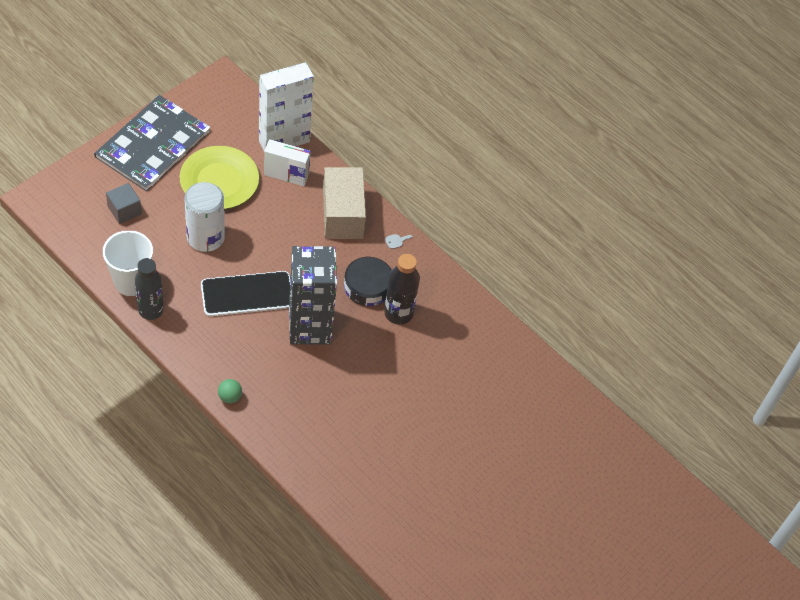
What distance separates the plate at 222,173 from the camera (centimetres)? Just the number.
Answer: 268
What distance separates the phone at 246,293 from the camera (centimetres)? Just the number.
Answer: 255
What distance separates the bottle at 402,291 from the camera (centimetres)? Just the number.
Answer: 246
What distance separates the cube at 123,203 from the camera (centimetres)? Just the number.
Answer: 258
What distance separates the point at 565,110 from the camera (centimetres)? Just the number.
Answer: 382
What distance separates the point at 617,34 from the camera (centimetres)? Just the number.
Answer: 397
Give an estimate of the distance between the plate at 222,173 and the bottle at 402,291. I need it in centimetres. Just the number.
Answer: 45
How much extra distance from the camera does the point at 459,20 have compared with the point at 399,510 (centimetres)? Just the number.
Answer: 159
